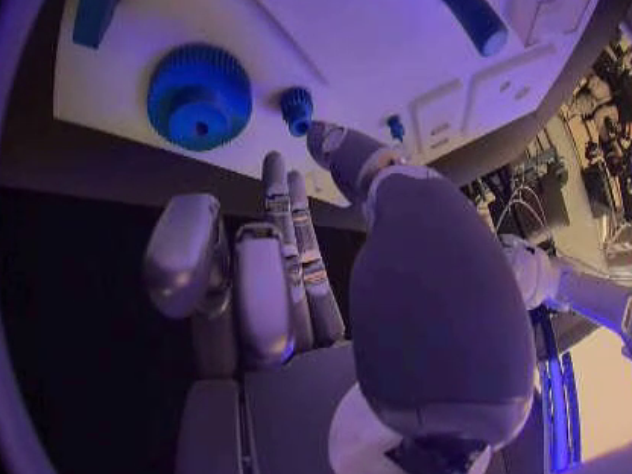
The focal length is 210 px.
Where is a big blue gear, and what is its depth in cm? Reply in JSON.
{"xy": [199, 96], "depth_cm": 7.8}
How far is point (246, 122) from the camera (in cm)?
11.4
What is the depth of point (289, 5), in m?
0.070
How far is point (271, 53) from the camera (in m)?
0.097
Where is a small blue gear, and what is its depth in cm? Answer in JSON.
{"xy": [297, 107], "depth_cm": 12.3}
